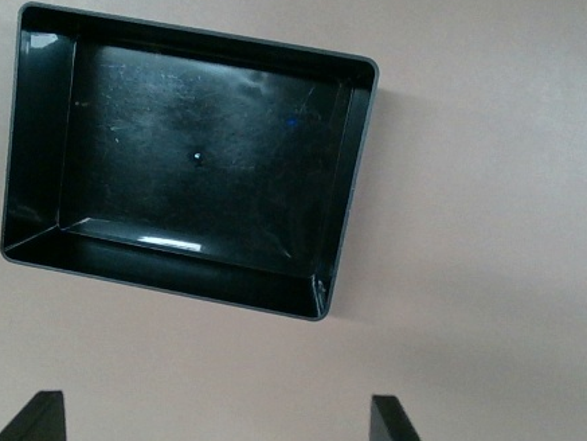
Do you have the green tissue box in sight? nope
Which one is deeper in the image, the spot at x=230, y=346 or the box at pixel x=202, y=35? the spot at x=230, y=346
